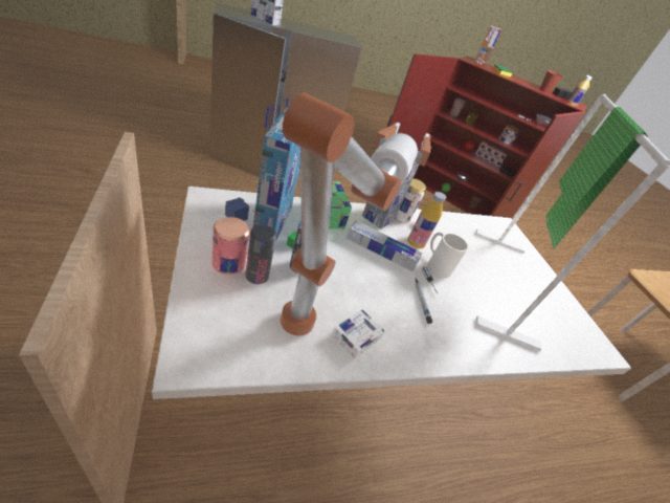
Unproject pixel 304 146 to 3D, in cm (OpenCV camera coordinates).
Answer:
(-3.4, -11.5, 41.0)

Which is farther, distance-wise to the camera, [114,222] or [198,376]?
[114,222]

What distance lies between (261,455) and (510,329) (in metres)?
0.873

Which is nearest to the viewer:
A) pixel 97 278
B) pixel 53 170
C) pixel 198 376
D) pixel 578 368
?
pixel 198 376

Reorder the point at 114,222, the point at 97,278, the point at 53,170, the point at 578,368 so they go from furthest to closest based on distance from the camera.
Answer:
1. the point at 53,170
2. the point at 578,368
3. the point at 114,222
4. the point at 97,278

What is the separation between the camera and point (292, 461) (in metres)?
1.223

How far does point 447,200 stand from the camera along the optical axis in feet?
9.043

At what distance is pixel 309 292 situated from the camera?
690 mm

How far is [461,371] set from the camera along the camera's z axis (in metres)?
0.792

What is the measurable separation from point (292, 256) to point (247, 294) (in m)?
0.136

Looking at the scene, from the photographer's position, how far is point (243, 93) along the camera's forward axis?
2088 millimetres

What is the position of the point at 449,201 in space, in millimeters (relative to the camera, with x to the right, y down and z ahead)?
(843, -366, 2752)

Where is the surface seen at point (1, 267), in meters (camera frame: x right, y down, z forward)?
(-1.318, 0.064, 1.480)

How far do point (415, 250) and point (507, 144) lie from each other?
178.2 centimetres

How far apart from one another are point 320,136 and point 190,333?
1.608 ft

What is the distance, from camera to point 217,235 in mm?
760

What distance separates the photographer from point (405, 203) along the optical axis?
1104 millimetres

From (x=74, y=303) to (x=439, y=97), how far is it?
2.399 meters

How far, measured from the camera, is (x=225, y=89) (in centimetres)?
210.5

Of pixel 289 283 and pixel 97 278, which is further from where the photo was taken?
pixel 289 283

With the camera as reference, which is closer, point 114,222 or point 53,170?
point 114,222

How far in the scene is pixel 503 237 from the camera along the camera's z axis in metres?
1.184

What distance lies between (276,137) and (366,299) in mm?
411
